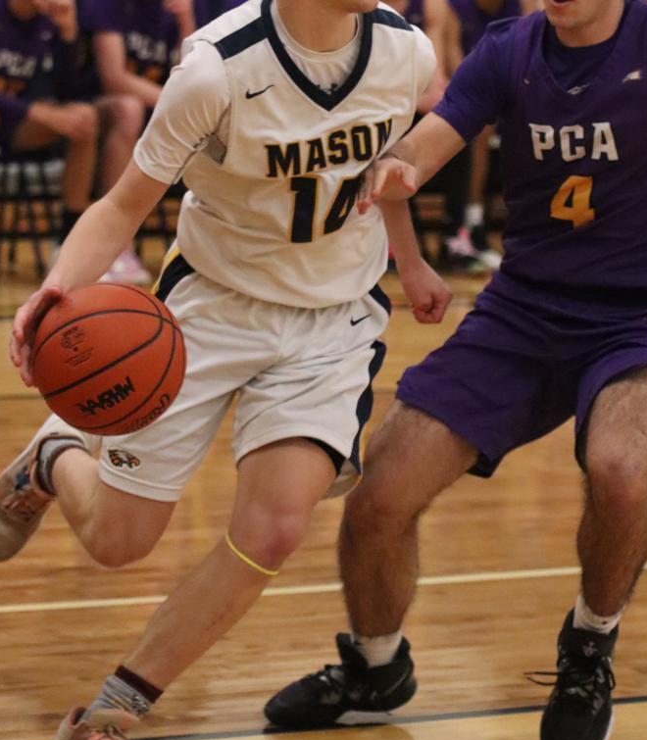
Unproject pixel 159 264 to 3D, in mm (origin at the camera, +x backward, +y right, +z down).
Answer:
(-19642, -830, -535)

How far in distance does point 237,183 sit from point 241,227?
11 cm

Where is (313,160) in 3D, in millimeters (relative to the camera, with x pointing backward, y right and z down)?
(-7244, -19, -391)

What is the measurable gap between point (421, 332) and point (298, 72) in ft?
29.2

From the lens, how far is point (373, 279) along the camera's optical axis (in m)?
7.71

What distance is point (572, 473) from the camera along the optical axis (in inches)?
466

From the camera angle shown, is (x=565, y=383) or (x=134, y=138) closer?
(x=565, y=383)

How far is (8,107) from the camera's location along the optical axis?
18470mm

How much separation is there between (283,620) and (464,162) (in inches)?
445

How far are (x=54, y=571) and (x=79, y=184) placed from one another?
31.0 ft

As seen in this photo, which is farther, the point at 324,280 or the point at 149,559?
the point at 149,559

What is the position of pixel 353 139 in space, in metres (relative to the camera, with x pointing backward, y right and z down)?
(-7.33, 0.06, -0.43)

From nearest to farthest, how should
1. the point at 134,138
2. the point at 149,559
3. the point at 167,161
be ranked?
the point at 167,161, the point at 149,559, the point at 134,138

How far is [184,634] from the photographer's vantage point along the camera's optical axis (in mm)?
6941

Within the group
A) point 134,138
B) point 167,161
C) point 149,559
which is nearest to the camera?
point 167,161

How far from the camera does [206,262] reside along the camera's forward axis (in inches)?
296

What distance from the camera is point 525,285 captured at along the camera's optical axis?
780cm

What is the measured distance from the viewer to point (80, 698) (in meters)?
7.76

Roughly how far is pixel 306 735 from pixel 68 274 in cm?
115

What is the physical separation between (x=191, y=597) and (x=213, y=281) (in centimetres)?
86

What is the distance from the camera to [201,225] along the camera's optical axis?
752 cm

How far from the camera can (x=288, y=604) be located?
9.13 meters

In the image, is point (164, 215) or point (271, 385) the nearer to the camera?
point (271, 385)
